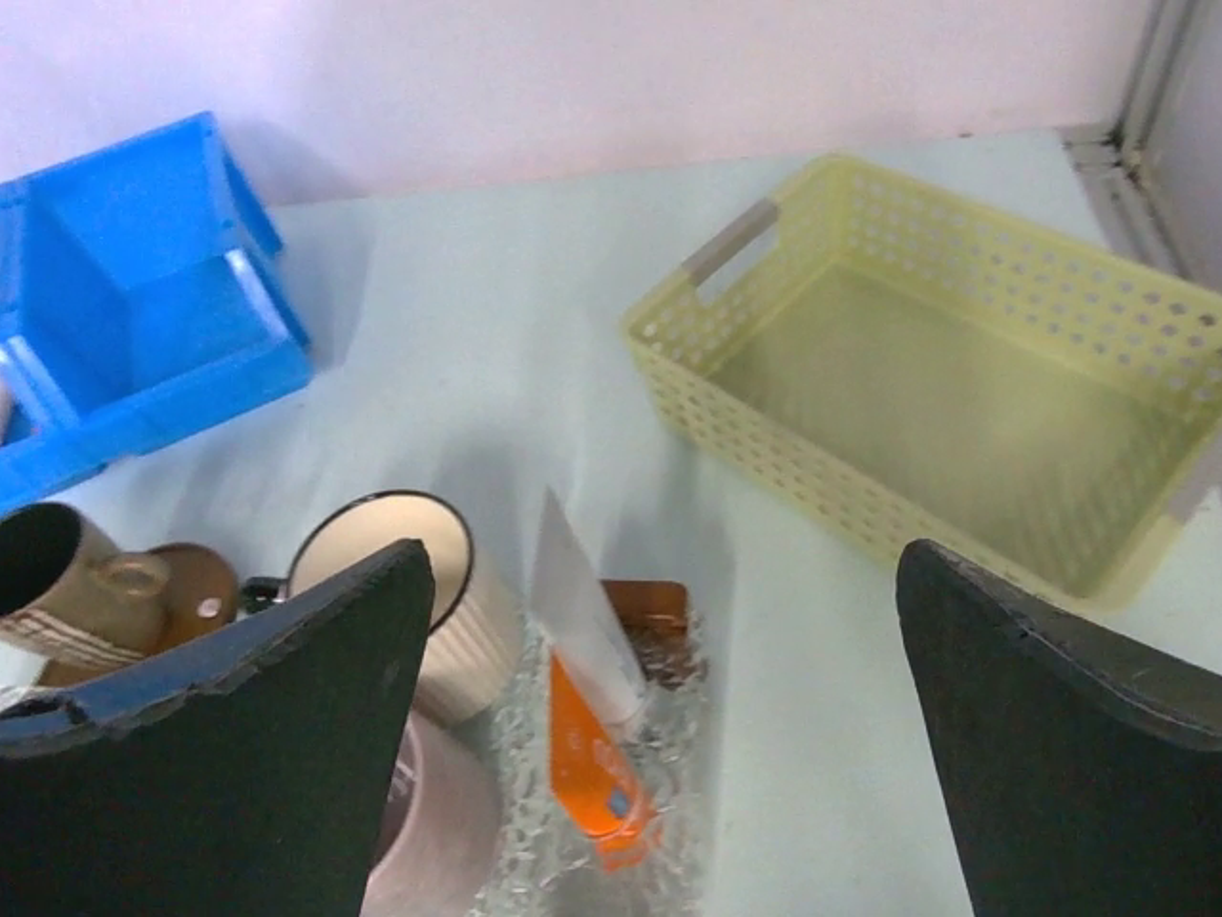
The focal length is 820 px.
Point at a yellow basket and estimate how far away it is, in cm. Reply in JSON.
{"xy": [991, 392], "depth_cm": 49.8}
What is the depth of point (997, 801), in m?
0.105
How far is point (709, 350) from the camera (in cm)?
52.9
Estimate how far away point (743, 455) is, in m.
0.462
